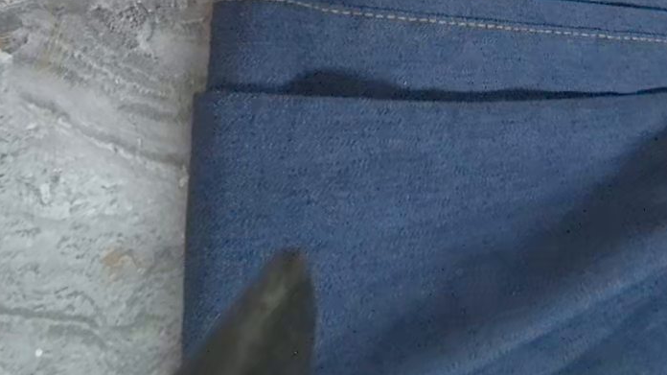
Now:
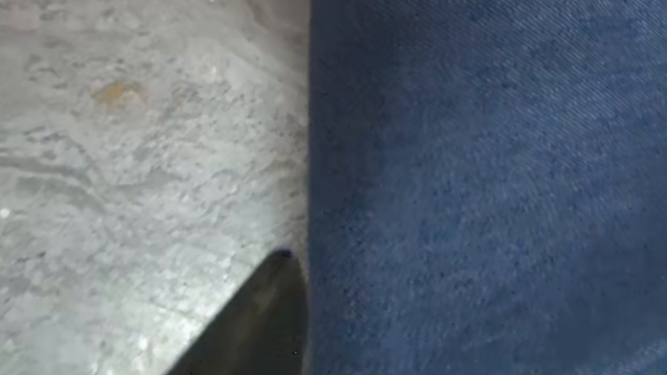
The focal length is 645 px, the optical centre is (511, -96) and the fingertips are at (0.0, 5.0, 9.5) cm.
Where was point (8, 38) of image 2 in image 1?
[48, 226]
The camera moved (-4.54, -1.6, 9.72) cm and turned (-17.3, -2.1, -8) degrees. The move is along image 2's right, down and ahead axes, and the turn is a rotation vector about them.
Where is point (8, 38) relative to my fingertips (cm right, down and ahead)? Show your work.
Match in image 1: (48, 226)
Lens distortion: small, but non-square pixels can throw off triangulation
Estimated depth ≈ 13.3 cm
Right of the camera ≈ -10.4 cm
Down from the camera ≈ 2.6 cm
From the fingertips = (right, down, depth) − fingertips = (-10.4, 2.6, 13.3) − (0.0, 5.0, 9.5) = (-10.4, -2.4, 3.8) cm
Would the fingertips close on that exact spot? no
